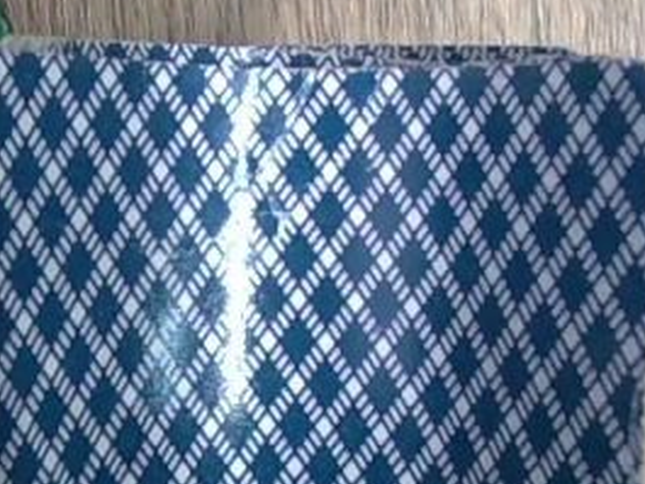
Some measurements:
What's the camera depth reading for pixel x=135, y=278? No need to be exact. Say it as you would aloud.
Six centimetres.
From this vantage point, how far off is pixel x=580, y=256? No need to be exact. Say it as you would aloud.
Six centimetres.
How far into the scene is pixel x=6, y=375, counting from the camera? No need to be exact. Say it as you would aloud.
Six centimetres.
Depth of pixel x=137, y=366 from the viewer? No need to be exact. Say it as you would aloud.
Six centimetres.
